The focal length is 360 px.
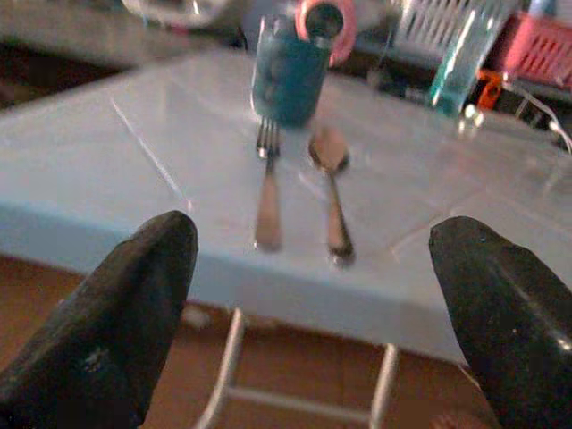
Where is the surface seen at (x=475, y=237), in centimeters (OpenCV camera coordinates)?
(4.5, 0.7, 8.5)

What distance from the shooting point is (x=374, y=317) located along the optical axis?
17.1 cm

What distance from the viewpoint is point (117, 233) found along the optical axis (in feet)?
0.565

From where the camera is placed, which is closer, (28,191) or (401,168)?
(28,191)

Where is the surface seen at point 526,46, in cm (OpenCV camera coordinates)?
(47.5, -31.5, 70.1)

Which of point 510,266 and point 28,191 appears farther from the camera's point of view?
point 28,191

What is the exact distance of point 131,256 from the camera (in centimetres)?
7.2

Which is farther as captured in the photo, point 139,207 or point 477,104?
point 477,104

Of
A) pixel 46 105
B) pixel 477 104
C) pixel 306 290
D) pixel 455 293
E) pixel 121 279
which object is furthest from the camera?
pixel 477 104

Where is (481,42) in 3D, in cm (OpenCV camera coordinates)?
(32.9, -27.5, 59.7)

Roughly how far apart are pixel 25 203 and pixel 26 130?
0.101 metres

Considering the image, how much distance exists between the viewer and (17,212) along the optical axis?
17.4 centimetres

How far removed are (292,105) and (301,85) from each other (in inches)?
0.83

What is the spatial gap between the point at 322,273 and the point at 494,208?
0.193m

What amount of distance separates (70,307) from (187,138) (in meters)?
0.243

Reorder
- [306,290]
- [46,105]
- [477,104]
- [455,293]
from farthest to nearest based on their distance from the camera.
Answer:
[477,104], [46,105], [306,290], [455,293]

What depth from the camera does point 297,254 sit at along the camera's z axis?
0.184m

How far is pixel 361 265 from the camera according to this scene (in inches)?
7.37

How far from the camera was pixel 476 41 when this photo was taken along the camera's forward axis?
59.4 cm

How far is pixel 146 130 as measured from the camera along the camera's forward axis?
286 mm

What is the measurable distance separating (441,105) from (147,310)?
27.33 inches

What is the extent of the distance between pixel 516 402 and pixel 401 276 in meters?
0.120

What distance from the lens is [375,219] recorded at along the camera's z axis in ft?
0.764
